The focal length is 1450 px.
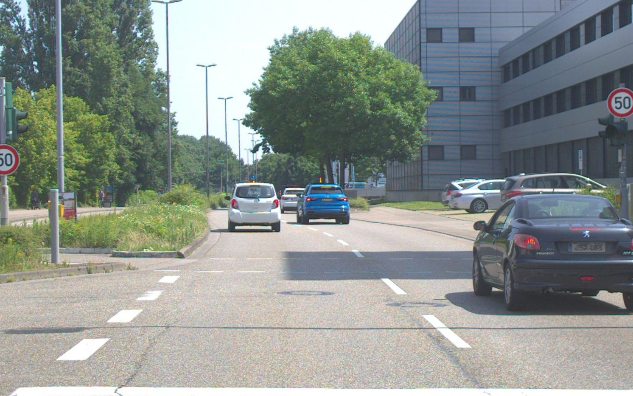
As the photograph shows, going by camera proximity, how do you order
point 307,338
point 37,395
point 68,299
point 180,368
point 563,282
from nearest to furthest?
1. point 37,395
2. point 180,368
3. point 307,338
4. point 563,282
5. point 68,299

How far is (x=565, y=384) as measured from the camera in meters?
11.1

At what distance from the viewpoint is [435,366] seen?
39.6 feet

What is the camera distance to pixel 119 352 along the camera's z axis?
12930 millimetres

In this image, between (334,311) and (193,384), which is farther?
(334,311)

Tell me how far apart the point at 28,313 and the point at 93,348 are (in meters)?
3.93

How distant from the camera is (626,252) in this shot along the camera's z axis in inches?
623

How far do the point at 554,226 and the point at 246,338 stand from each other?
13.0ft

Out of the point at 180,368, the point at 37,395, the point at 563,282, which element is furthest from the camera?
the point at 563,282

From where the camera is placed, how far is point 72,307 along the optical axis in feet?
57.9

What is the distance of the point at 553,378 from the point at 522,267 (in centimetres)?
547

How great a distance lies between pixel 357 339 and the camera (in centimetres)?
1421

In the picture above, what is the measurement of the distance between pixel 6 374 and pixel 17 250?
11287 mm

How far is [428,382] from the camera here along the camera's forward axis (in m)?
11.2

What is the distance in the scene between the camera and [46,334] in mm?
14500

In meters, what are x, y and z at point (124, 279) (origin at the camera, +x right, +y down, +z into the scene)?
(-2.99, 1.25, 22.55)

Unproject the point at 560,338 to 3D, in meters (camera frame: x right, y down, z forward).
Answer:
(2.40, 1.37, 14.36)

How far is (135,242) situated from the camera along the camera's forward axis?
30.2 meters

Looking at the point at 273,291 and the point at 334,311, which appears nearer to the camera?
the point at 334,311

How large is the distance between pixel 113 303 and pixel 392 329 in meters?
4.63

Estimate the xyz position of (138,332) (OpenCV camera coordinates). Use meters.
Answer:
(-1.79, 1.35, 14.59)

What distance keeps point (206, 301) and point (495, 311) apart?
146 inches

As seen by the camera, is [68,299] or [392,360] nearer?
[392,360]
